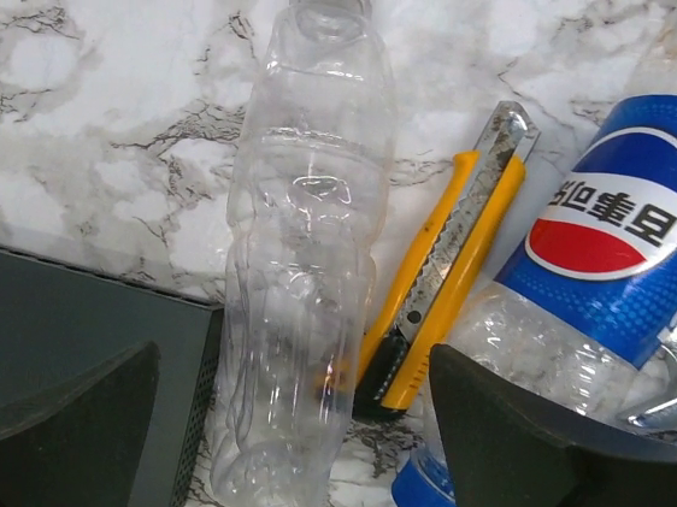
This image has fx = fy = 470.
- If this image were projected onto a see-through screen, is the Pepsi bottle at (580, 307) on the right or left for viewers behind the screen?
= left
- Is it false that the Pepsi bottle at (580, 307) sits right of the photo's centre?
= no
